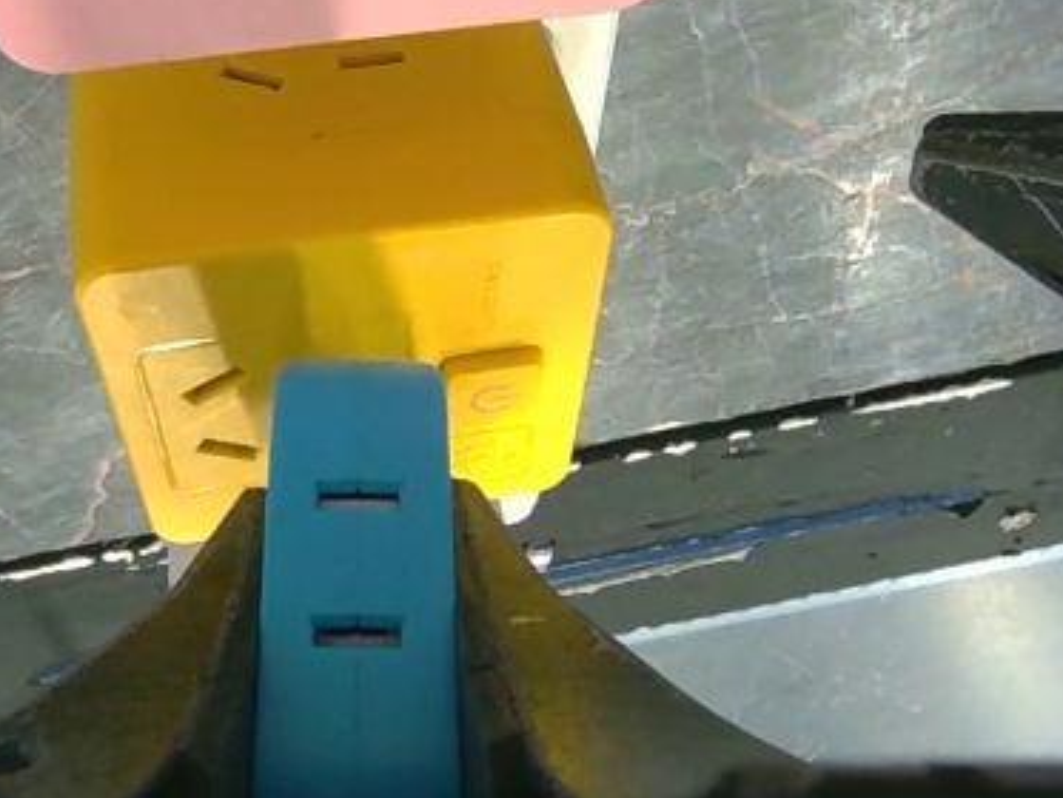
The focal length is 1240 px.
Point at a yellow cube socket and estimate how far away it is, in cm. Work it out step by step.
Pixel: (334, 192)
Edge pixels: (84, 314), (607, 248)
Size in pixels = √((607 − 84)² + (314 − 248)²) = 527 px
Real size ≈ 5.7 cm
Distance from the camera = focal length × real size ÷ size in pixels = 1240 × 5.7 ÷ 527 = 13.4 cm
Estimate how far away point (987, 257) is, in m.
0.298
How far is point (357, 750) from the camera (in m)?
0.095
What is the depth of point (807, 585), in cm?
42.7
